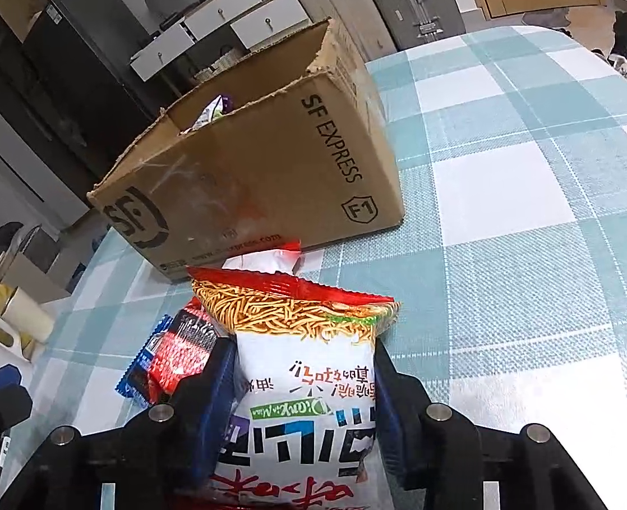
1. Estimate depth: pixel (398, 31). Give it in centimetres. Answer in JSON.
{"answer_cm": 129.4}
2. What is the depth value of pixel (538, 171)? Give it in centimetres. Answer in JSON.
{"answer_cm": 17.0}
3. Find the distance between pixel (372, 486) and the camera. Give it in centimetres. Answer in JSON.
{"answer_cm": 7.8}
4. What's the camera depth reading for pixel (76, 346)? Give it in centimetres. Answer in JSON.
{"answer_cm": 31.2}
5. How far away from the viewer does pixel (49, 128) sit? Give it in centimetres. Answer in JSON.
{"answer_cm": 188.7}
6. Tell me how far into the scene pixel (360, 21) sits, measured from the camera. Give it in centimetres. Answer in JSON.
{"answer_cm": 129.3}
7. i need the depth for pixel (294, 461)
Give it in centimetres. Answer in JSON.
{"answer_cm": 8.0}
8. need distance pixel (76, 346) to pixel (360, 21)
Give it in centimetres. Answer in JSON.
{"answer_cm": 159.8}
